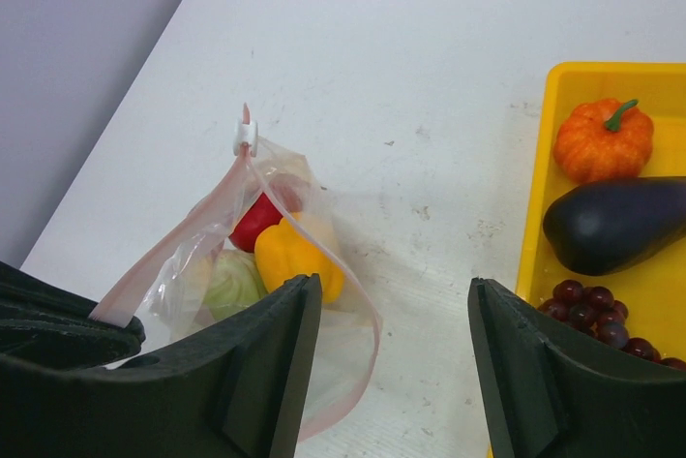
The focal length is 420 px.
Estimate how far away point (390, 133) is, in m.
0.484
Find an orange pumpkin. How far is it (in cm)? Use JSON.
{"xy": [604, 140], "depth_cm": 35.5}
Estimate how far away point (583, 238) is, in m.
0.323
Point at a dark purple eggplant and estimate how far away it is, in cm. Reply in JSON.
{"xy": [623, 223], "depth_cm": 31.6}
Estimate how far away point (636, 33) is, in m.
0.444
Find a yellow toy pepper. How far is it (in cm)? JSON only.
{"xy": [294, 257], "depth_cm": 36.6}
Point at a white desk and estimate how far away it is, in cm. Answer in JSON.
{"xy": [430, 97], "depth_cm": 48.6}
